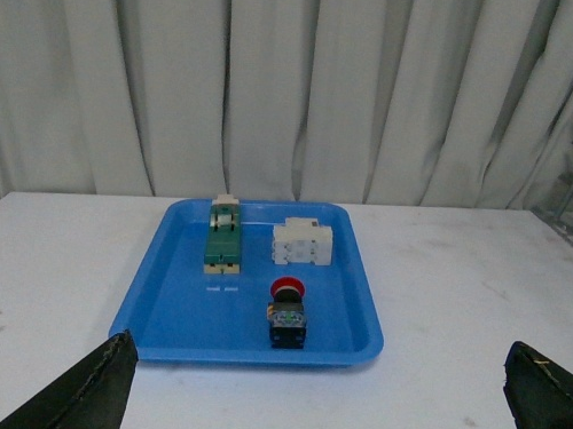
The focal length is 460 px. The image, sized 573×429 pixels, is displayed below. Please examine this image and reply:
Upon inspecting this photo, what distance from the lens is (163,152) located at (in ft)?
2.32

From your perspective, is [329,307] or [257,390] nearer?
[257,390]

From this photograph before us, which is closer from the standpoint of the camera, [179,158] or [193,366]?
[193,366]

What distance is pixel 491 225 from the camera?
2.358 feet

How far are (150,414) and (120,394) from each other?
0.33m

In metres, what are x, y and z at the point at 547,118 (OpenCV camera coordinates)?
(0.376, -0.138, 0.677)

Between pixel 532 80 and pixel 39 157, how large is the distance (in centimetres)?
74.2

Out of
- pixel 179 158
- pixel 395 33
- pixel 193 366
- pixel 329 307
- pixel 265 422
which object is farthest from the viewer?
pixel 179 158

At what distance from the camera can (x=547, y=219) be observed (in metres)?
0.74

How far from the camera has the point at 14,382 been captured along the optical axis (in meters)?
0.41

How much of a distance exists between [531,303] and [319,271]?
0.26 metres

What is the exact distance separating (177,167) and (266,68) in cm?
21.0

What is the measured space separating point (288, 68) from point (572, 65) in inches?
15.07

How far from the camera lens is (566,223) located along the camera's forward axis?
27.85 inches

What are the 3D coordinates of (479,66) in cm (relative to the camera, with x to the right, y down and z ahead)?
(26.1, -19.9, 63.6)

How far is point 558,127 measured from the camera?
2.229ft

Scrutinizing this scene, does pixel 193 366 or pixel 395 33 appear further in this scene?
pixel 395 33

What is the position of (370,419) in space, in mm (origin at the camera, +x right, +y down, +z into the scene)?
(73, 179, 390)

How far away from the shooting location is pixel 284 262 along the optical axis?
23.28 inches

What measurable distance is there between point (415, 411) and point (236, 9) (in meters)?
0.52

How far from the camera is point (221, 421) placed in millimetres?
380

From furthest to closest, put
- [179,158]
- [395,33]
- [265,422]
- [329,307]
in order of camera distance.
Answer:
1. [179,158]
2. [395,33]
3. [329,307]
4. [265,422]

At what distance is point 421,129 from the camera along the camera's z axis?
27.13 inches
